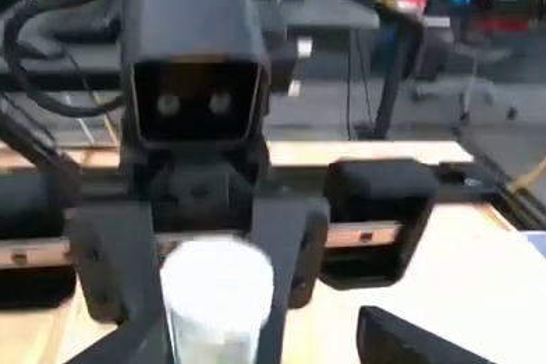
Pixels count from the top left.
Q: In the picture from the camera on the wrist, what's the up/down difference between the pale greenish medicine bottle @ (x=217, y=274) and the gripper's direction line? Roughly is fine. Say it as you would aloud.
A: one centimetre up
Q: please estimate depth for the pale greenish medicine bottle @ (x=217, y=274)
Roughly is fine. Say it as you would aloud.
A: eleven centimetres
Q: How should I move, left or right, to get my gripper in line with the pale greenish medicine bottle @ (x=217, y=274)?
A: left
